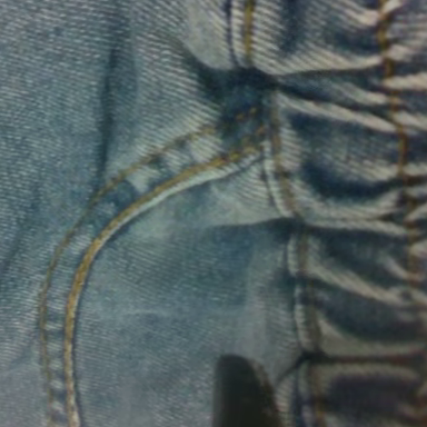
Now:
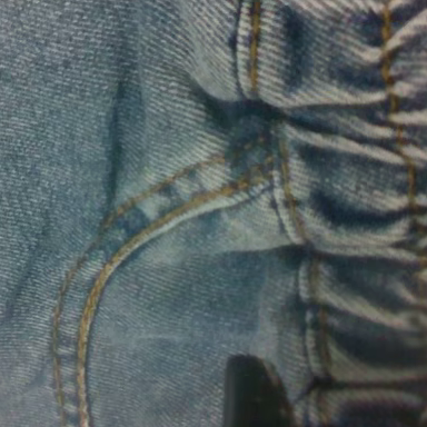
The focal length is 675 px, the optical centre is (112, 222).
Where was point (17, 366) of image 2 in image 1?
[3, 342]
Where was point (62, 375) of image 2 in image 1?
[49, 351]
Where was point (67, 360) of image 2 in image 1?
[54, 336]
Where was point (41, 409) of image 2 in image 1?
[24, 389]
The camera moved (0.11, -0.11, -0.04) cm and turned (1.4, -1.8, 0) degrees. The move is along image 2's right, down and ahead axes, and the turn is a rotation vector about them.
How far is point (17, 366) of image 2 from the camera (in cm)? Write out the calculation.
Match in image 1: (3, 342)
Lens distortion: small
Corrected for the turn = (3, 342) rotated by (-1.4, 1.8, 0) degrees = (24, 359)
Shift in x = 24 − 17 = 7 px, too small to triangulate
Estimated depth ≈ 16.6 cm
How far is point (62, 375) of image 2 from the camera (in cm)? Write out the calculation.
Match in image 1: (49, 351)
Lens distortion: small
Corrected for the turn = (49, 351) rotated by (-1.4, 1.8, 0) degrees = (70, 368)
Shift in x = 70 − 62 = 8 px, too small to triangulate
Estimated depth ≈ 16.2 cm
